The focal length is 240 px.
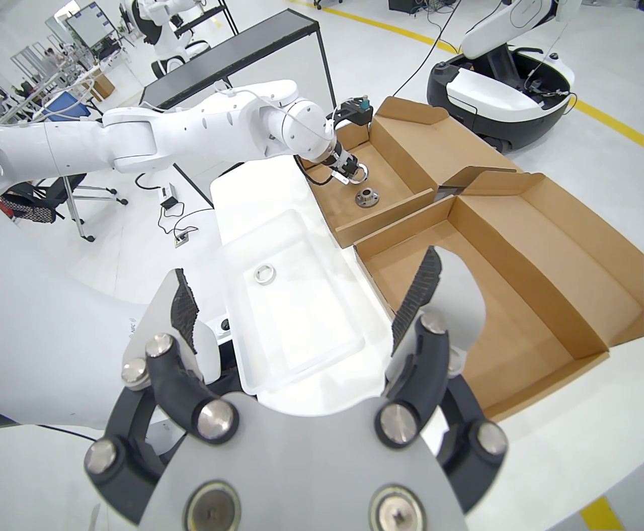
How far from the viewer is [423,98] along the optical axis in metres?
1.842

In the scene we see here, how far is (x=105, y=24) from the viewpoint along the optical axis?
344.9 cm

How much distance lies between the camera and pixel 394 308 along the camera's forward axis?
43.4 cm

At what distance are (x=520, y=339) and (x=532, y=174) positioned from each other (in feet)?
1.191

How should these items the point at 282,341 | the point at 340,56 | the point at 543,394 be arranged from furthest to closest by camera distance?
1. the point at 340,56
2. the point at 282,341
3. the point at 543,394

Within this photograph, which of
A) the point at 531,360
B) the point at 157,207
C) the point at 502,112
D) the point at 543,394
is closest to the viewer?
the point at 543,394

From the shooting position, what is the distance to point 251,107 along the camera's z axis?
0.354 m

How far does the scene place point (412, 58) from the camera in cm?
217.0

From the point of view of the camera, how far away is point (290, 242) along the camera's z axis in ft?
1.899

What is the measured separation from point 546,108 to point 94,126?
1.835 metres

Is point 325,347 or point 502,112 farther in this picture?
point 502,112

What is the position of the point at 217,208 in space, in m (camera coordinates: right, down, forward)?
(-0.290, -0.143, 0.736)

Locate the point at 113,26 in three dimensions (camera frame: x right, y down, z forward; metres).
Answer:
(-3.175, -3.678, 3.489)

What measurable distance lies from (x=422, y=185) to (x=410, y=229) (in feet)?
0.366

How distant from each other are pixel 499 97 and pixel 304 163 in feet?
4.085

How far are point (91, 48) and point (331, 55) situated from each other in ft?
13.189

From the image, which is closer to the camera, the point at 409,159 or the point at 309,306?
the point at 309,306

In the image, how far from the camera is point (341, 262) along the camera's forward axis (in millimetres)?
518

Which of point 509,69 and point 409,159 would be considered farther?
point 509,69

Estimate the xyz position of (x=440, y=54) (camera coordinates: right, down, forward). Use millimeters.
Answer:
(1175, -1836, 2065)

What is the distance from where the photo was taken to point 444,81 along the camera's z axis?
1.319 m

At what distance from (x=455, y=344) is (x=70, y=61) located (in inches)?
232.64

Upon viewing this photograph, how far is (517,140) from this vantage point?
49.98 inches
